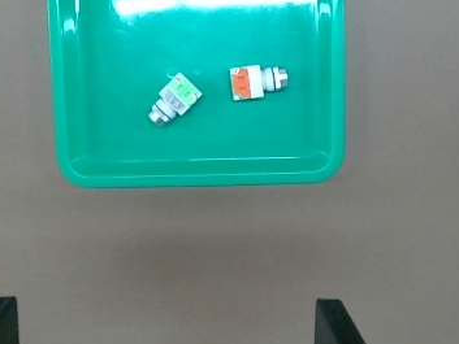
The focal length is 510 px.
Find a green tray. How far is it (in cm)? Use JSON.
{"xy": [137, 20], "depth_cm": 59.1}
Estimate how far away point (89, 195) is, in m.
0.616
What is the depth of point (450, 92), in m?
0.588
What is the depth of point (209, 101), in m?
0.599
